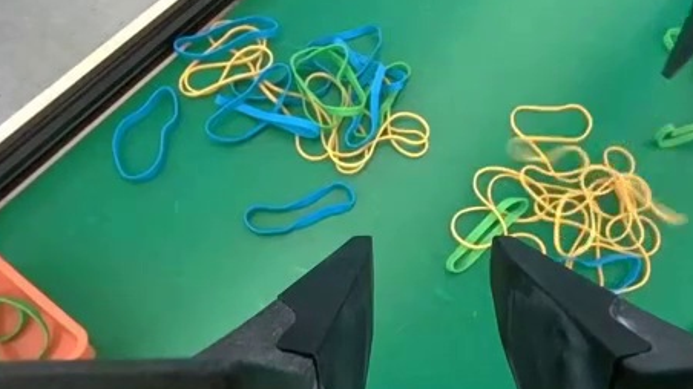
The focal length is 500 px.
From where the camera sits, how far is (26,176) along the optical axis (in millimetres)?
352

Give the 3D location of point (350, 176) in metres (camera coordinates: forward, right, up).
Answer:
(0.365, 0.003, 0.013)

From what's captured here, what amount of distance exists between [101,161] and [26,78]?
119.3 cm

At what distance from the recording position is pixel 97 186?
354 millimetres

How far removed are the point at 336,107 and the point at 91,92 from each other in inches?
6.93

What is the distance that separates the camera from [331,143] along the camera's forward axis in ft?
1.198

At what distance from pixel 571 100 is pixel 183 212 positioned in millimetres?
317

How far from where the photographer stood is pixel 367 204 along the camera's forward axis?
0.359m

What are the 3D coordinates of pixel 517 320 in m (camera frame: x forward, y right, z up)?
(0.088, 0.031, -0.023)

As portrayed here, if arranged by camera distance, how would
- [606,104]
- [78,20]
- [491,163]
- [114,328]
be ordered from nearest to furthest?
[114,328] < [491,163] < [606,104] < [78,20]

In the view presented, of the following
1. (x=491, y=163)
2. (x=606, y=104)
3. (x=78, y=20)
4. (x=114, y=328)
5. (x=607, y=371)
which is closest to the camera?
(x=607, y=371)

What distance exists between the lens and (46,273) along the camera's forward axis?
332 millimetres

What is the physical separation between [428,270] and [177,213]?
17.7cm

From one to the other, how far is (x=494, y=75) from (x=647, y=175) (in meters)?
0.147

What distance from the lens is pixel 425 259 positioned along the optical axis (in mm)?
347

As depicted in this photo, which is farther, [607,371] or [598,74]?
[598,74]

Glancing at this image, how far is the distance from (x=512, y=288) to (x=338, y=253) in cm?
3.3

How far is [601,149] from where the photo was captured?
38.6 centimetres

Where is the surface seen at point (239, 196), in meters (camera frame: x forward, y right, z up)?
(0.356, -0.074, -0.001)

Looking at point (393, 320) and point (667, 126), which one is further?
point (667, 126)

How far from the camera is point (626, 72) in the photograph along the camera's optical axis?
414mm

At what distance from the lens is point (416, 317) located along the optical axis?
33.3 centimetres

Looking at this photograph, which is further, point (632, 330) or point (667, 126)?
point (667, 126)
